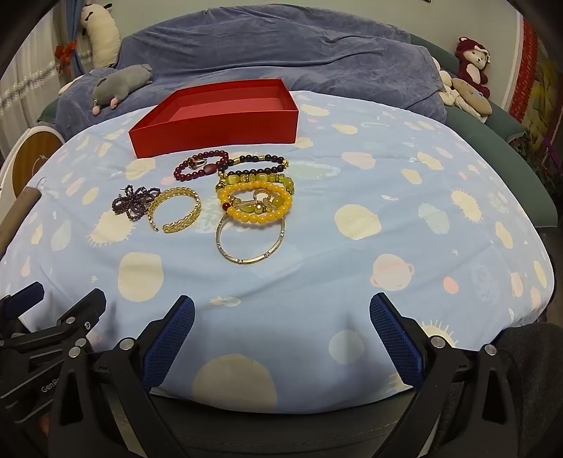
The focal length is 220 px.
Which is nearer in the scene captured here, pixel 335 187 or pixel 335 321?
pixel 335 321

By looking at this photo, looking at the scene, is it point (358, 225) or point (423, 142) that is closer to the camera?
point (358, 225)

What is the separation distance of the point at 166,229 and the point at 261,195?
0.321 feet

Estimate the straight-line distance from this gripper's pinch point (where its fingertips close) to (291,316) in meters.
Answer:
0.02

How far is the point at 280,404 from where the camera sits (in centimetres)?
10.4

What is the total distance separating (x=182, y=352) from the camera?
119mm

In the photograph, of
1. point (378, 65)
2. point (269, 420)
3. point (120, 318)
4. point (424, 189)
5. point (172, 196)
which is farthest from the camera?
point (378, 65)

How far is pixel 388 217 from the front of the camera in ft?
0.66

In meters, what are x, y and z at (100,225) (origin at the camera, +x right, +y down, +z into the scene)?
(-0.207, -0.013, 0.182)

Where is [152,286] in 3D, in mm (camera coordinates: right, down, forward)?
(-103, 39, 147)

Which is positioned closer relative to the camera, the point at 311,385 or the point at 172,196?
the point at 311,385

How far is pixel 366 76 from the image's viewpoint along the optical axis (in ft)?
2.79

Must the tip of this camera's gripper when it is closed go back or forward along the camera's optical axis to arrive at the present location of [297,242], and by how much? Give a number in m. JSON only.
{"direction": "forward", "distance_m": 0.049}

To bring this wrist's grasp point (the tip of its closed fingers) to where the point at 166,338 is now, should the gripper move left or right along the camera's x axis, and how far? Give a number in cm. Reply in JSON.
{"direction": "left", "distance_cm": 5.2}

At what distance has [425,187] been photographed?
0.24 metres

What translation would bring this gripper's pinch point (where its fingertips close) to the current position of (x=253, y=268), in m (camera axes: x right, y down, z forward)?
(-0.023, -0.013, 0.032)

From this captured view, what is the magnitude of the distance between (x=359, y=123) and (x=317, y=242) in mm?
304

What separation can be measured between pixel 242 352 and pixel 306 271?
74 mm

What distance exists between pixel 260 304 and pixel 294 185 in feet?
0.43

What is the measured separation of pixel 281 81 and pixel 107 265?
44.2 cm

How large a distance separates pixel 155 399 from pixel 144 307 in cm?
7.0

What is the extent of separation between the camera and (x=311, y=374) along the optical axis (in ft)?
0.38

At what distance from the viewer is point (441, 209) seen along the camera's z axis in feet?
0.70

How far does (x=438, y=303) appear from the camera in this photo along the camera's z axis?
0.14 metres

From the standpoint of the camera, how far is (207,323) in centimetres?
13.3

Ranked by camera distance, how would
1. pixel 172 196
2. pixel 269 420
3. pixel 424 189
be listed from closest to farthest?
pixel 269 420
pixel 172 196
pixel 424 189

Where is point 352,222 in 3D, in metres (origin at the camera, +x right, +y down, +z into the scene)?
(0.064, -0.013, 0.194)
